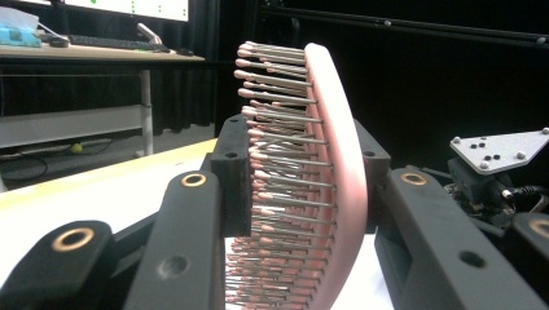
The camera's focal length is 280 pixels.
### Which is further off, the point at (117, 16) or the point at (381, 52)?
the point at (117, 16)

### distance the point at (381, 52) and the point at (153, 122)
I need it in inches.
71.8 in

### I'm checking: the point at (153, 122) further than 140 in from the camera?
no

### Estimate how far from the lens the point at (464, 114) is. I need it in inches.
39.9 in

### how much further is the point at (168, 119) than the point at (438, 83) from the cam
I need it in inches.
52.1 in

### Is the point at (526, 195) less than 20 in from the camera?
yes

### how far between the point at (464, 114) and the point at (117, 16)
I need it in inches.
66.4 in

